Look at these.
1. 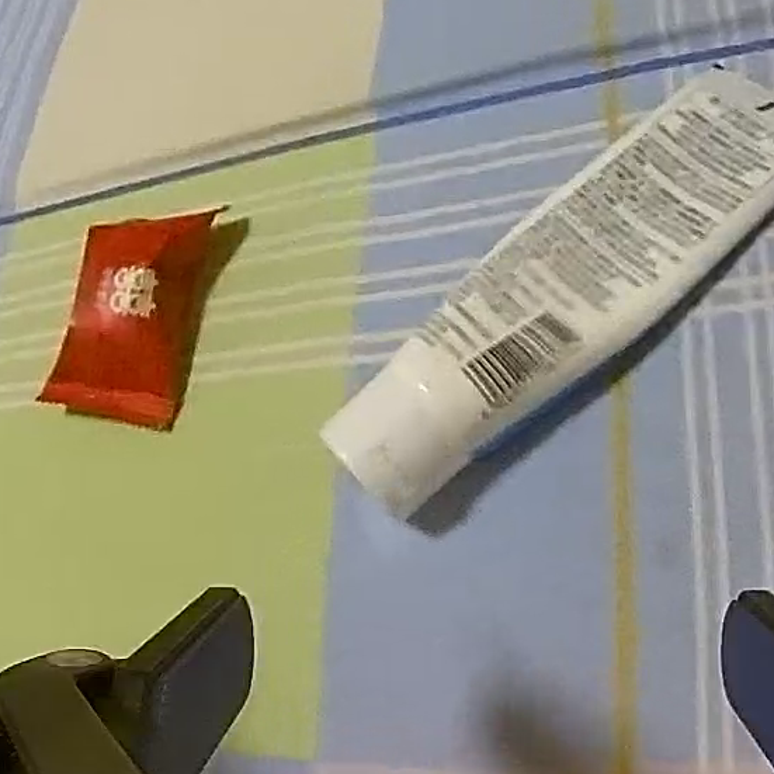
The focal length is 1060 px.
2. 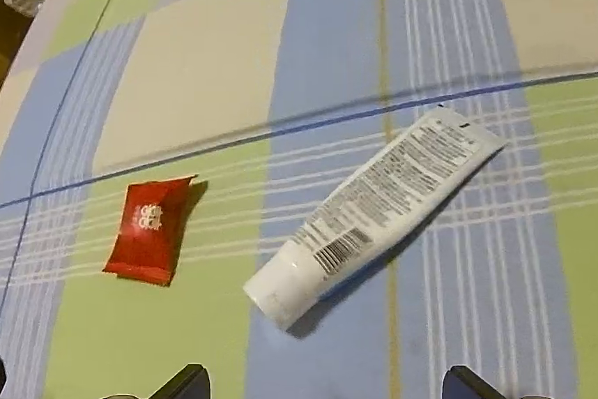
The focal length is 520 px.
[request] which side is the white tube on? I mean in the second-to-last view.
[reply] right
